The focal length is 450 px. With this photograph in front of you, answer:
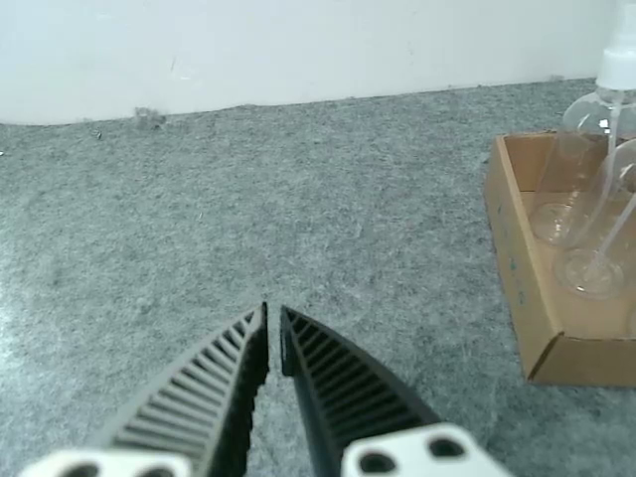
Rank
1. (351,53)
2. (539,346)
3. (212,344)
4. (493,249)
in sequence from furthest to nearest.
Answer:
1. (351,53)
2. (493,249)
3. (539,346)
4. (212,344)

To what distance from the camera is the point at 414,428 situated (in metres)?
0.082

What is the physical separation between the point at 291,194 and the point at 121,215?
0.152 m

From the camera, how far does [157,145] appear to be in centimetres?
46.8

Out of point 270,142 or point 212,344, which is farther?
point 270,142

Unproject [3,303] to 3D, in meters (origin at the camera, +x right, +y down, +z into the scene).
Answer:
(-0.236, 0.046, 0.337)

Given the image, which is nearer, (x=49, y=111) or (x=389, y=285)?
(x=389, y=285)

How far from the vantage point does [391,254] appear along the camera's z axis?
33.8 cm

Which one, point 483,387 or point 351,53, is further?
point 351,53

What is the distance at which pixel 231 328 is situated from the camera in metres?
0.114

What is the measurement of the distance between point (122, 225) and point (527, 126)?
0.388 meters

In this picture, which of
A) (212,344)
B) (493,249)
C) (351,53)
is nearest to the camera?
(212,344)

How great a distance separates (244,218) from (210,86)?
0.222m

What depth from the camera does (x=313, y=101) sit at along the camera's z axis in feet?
1.723

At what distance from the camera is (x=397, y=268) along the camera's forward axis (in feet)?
1.078

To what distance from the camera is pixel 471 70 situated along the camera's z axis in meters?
0.502

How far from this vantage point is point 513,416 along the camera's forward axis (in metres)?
0.251

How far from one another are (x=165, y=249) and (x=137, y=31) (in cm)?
27.1

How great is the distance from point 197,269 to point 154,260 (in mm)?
38

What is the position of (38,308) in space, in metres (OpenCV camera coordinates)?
(-0.205, 0.049, 0.331)

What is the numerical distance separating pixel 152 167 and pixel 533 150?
344mm

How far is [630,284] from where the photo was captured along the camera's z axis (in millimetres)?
306

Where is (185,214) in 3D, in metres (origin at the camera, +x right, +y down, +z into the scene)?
(-0.114, -0.024, 0.388)
